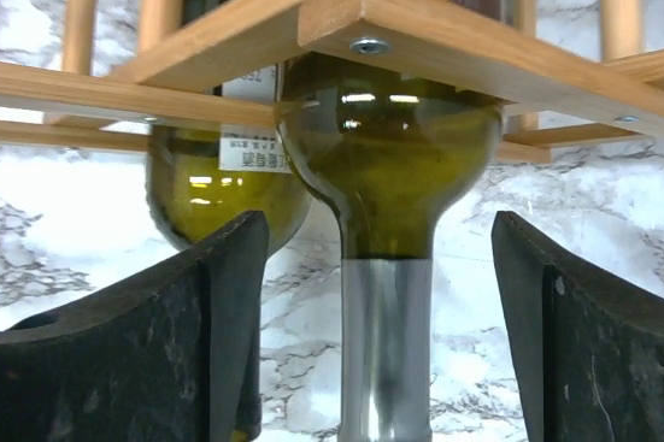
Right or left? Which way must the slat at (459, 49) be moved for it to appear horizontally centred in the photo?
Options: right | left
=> left
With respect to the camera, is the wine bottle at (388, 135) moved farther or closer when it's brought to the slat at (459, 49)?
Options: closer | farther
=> closer
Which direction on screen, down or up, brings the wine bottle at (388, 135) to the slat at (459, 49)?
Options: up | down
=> up
